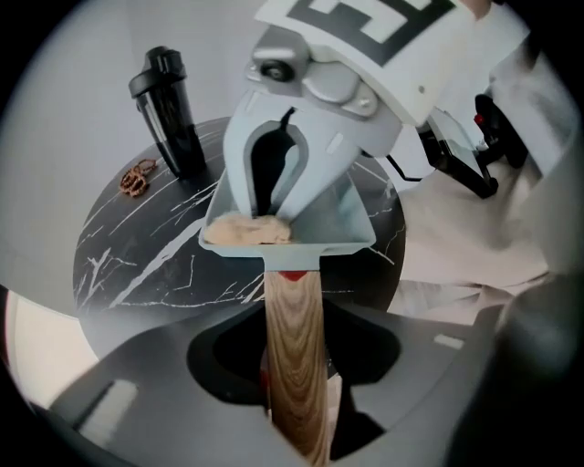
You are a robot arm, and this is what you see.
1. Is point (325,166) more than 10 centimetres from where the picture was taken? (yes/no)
No
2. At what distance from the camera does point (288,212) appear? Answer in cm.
Point (288,212) sits about 10.5 centimetres away.
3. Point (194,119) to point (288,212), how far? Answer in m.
Looks like 0.892 metres.
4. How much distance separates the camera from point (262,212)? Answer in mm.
About 120 millimetres from the camera.
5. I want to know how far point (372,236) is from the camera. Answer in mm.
Estimated at 120 millimetres.
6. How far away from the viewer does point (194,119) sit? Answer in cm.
Looks like 52.0 centimetres.
